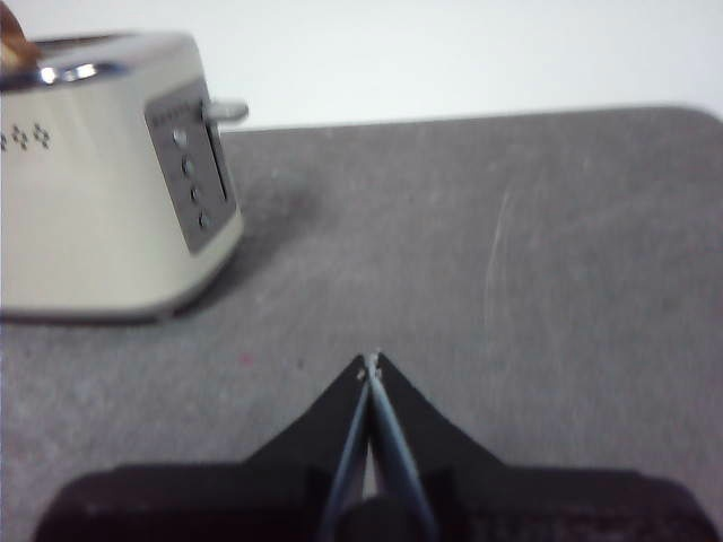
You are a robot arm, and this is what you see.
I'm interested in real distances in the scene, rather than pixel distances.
Operator: how far is it the spot at (68, 159) to the spot at (618, 250)
Robot: 383 mm
Operator: What's the range from the camera to the lever?
Robot: 357 mm
Operator: how far away is the spot at (539, 324) from the camera in this shot
Robot: 330 mm
